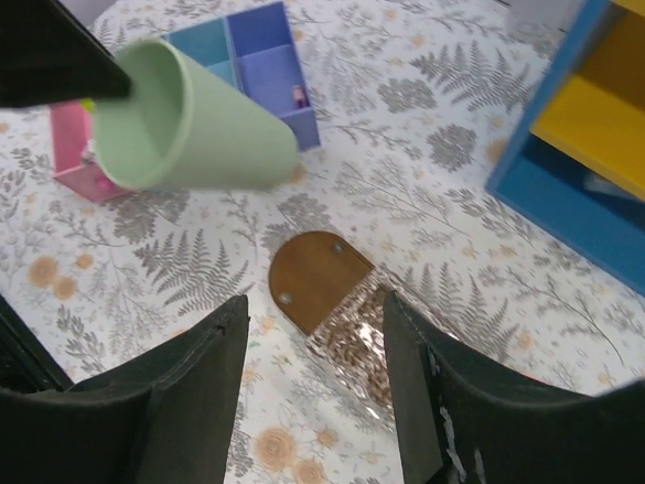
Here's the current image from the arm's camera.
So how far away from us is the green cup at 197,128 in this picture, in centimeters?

23.6 cm

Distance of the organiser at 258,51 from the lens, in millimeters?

588 mm

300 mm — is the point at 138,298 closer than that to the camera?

no

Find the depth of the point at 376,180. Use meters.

0.514 m

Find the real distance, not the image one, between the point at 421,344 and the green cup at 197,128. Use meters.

0.186 m

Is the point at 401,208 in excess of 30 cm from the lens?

yes

